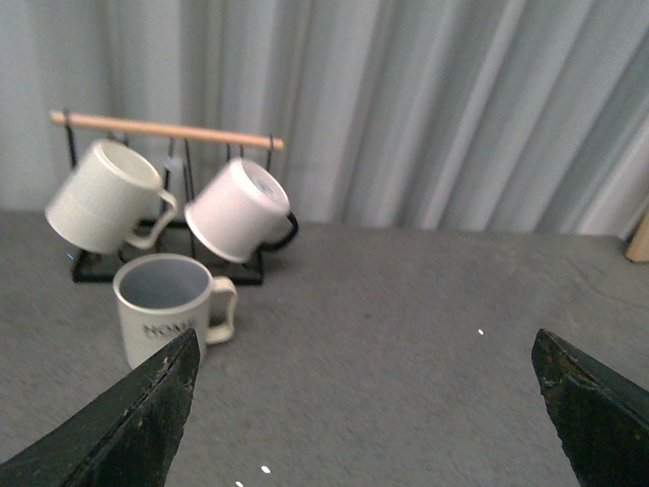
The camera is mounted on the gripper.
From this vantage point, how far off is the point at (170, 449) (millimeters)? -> Approx. 85 millimetres
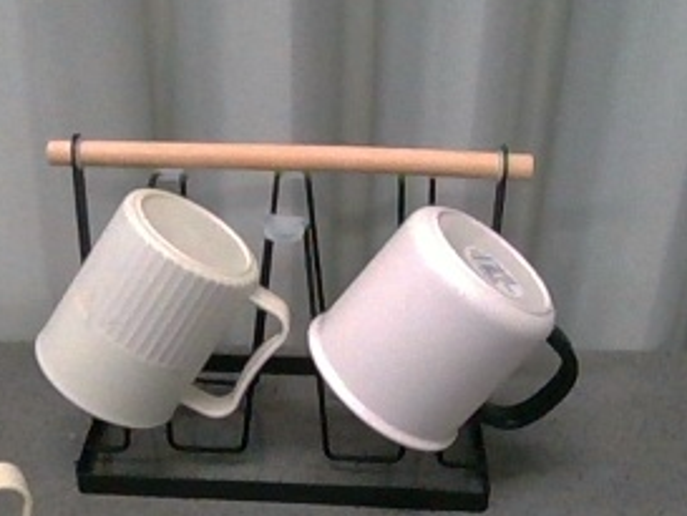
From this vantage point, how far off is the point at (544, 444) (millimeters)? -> Approx. 603 millimetres
